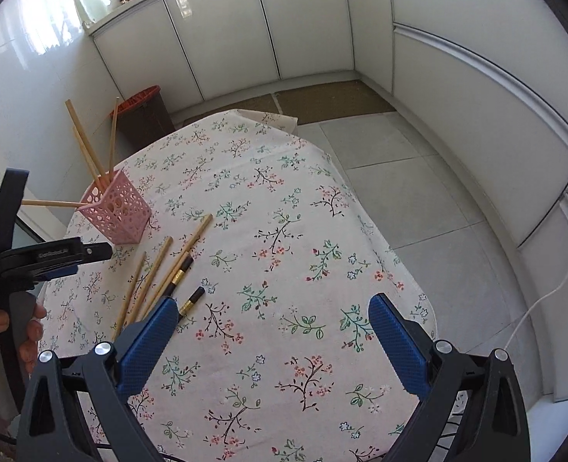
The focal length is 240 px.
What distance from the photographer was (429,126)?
2.115ft

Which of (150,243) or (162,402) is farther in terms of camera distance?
(150,243)

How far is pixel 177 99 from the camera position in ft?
3.26

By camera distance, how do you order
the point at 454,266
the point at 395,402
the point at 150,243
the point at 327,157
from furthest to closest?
the point at 454,266
the point at 327,157
the point at 150,243
the point at 395,402

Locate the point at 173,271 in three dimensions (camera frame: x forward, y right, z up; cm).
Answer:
(27.7, -14.1, -5.2)

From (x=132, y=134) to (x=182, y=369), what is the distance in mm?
1010

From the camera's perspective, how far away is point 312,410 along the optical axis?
0.561 feet

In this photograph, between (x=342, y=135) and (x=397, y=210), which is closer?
(x=397, y=210)

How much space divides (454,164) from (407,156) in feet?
0.56

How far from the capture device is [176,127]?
109.5cm

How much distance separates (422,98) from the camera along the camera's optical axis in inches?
23.84

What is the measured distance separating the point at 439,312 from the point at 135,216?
24.42 inches

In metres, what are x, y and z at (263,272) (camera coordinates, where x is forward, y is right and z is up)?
(0.263, -0.023, -0.047)

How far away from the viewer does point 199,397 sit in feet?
0.62

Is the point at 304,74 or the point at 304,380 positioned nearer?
the point at 304,380

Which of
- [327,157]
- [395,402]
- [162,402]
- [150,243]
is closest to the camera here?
[395,402]

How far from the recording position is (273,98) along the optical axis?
1069 millimetres

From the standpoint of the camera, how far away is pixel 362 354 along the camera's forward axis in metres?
0.19

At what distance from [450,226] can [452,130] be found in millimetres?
290

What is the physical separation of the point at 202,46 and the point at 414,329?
1216 millimetres

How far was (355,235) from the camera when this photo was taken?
269mm

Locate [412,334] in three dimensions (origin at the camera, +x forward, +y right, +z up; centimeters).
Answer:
(7.4, 4.9, -3.9)

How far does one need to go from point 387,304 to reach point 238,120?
0.46 m
